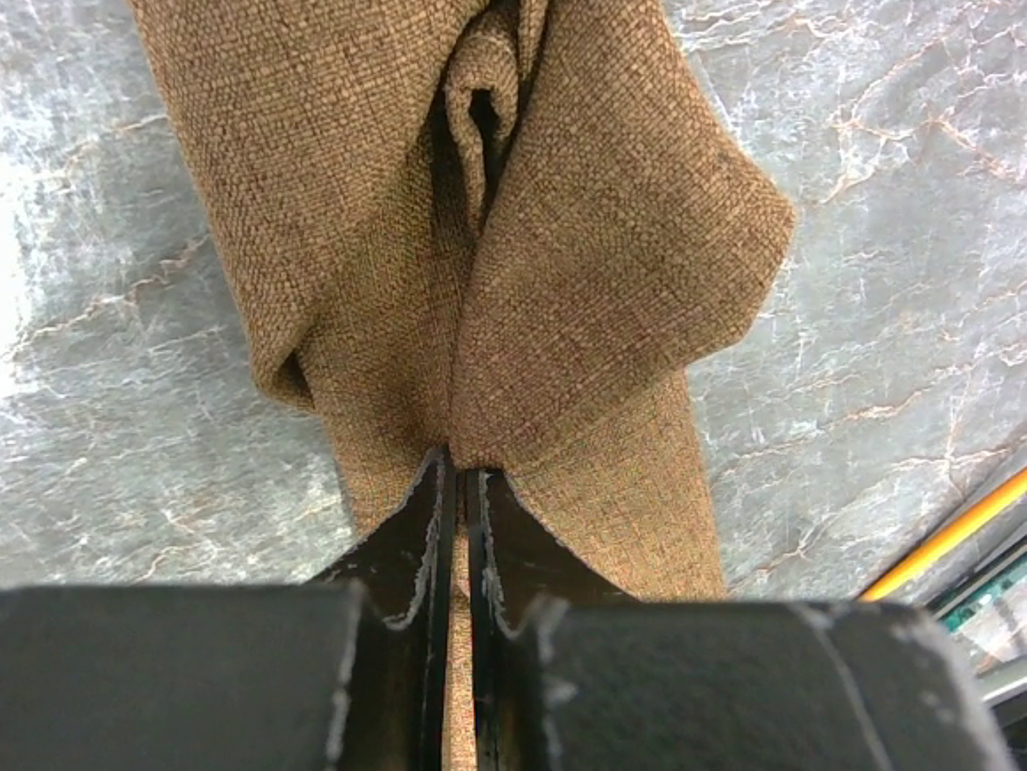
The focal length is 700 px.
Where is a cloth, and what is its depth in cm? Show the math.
Location: (490, 218)
Endpoints: (227, 274), (773, 274)
Size in pixels = 773 − 227 = 546 px
True size ≈ 9.3 cm
Distance from the camera = focal length × true size / size in pixels = 700 × 9.3 / 546 = 11.9 cm
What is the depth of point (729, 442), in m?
0.201
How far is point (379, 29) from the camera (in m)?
0.107
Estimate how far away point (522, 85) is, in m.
0.119
